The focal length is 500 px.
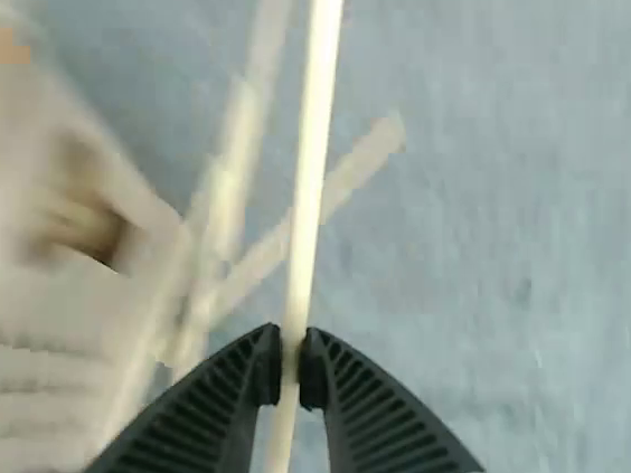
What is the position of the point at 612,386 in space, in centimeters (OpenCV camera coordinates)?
(15.7, 7.9, 26.2)

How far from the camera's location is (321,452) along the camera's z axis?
25.2cm

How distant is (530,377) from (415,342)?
0.205 feet

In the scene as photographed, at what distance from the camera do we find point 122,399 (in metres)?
0.251

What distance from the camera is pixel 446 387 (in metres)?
0.262

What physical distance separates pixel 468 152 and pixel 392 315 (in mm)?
109

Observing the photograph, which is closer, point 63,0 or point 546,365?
point 546,365

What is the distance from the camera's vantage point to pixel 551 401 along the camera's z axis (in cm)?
26.0

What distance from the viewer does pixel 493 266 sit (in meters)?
0.281

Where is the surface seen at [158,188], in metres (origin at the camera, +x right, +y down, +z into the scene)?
(-0.091, -0.028, 0.296)

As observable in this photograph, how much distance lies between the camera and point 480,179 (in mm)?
295

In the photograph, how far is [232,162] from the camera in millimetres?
300

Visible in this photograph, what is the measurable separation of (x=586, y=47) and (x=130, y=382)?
1.089 ft

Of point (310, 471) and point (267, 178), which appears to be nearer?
point (310, 471)

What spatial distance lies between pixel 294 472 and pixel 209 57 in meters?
0.244

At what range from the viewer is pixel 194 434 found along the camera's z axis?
0.089m
